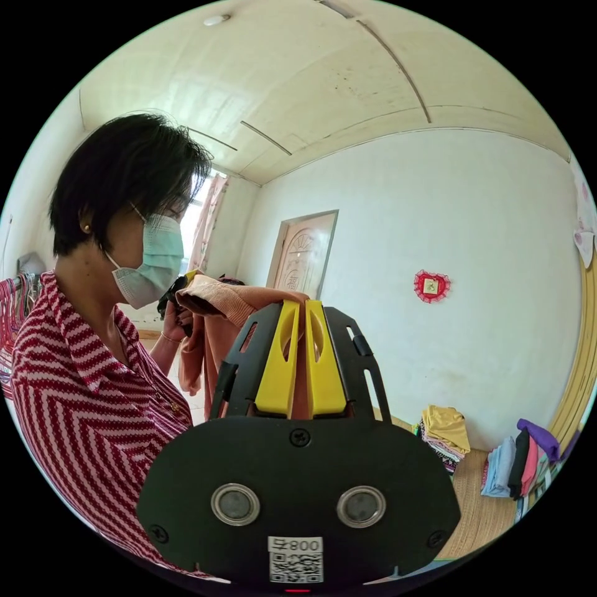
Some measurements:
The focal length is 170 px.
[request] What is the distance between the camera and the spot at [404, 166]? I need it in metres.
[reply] Its depth is about 0.98 m.
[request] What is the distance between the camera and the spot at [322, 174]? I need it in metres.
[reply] Its depth is about 1.63 m.
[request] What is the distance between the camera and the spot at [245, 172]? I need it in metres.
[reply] Its depth is about 2.13 m.
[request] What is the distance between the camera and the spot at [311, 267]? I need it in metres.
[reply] Its depth is about 1.77 m.
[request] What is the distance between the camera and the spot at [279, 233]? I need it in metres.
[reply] Its depth is about 2.09 m.
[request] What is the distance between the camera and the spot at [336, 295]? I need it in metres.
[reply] Its depth is about 1.47 m.
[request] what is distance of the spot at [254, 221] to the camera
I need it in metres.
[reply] About 2.49 m.
